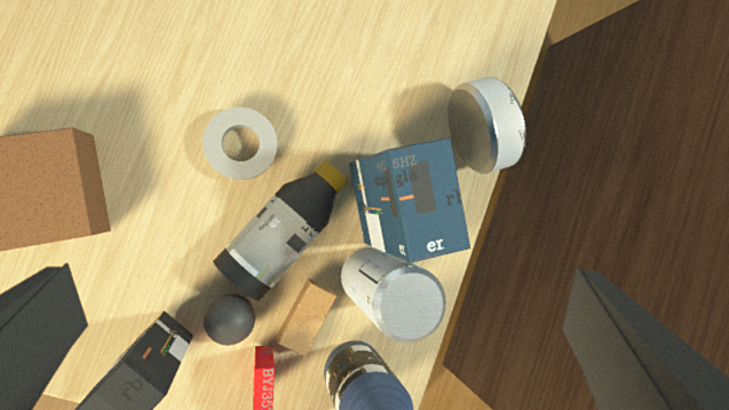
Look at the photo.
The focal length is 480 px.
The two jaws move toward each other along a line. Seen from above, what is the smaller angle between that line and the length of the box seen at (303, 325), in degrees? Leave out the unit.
61

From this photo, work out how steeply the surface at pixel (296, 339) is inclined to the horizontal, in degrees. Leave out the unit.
0

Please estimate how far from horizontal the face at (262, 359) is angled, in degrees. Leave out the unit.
90

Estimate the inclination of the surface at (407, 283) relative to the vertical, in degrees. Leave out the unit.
90

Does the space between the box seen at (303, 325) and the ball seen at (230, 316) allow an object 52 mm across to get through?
no

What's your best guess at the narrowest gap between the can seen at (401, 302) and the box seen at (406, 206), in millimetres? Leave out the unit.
4

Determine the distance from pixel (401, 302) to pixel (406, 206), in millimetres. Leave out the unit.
66

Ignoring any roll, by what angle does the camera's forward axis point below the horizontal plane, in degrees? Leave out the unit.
77

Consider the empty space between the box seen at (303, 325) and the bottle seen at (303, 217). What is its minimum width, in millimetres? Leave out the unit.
23

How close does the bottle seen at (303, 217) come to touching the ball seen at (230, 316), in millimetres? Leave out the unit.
7

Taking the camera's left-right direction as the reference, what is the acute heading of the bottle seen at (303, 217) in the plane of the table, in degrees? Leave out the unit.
48

